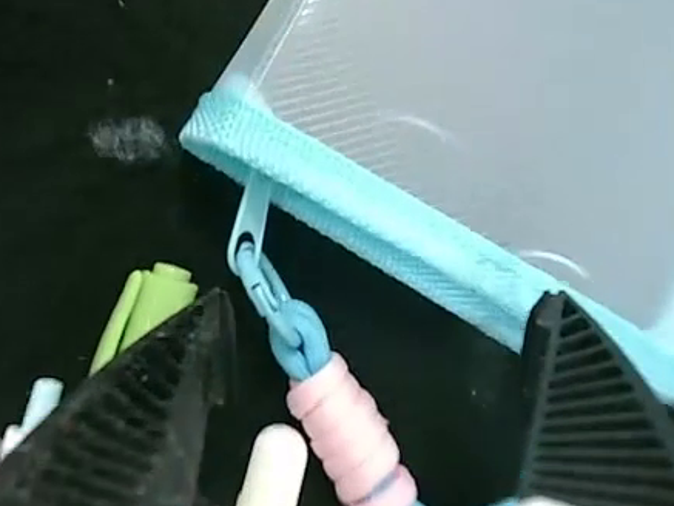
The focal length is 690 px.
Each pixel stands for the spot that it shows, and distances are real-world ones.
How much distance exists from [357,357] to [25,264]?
0.07 meters

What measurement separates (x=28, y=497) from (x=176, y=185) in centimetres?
7.9

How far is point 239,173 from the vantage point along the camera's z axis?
0.483ft

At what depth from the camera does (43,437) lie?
0.09 meters

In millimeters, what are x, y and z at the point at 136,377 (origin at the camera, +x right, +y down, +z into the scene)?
(-31, 19, 108)

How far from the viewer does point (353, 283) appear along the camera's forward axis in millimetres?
155

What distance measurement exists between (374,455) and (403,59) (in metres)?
0.09

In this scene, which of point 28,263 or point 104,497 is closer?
point 104,497

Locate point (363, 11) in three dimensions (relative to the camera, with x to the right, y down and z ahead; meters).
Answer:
(0.006, -0.056, 0.161)

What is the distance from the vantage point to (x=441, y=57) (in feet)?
0.53

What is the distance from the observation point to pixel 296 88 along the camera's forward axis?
15.6cm

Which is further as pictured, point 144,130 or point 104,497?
point 144,130

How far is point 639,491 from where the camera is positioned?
0.275 feet

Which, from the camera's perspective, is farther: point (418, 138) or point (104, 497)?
point (418, 138)

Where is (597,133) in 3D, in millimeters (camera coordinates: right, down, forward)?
(62, -29, 168)

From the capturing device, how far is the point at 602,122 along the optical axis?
168 mm

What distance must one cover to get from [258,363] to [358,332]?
23 mm

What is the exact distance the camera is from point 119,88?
149 millimetres

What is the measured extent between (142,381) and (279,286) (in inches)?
1.59

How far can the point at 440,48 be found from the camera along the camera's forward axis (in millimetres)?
163
